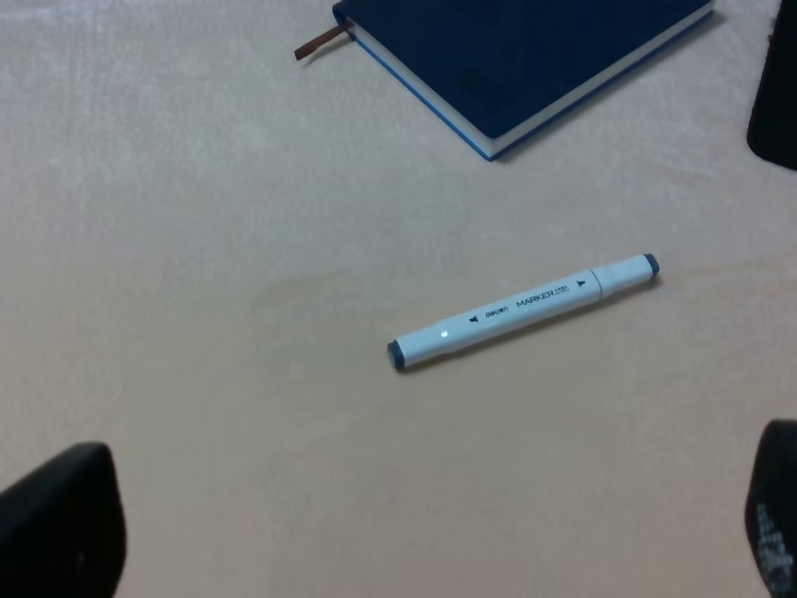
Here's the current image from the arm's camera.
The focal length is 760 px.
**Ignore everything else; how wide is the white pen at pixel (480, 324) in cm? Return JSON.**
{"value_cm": 1.6}

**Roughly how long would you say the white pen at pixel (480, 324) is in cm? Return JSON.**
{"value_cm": 15.0}

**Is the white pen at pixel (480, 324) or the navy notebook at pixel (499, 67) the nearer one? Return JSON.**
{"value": "white pen"}

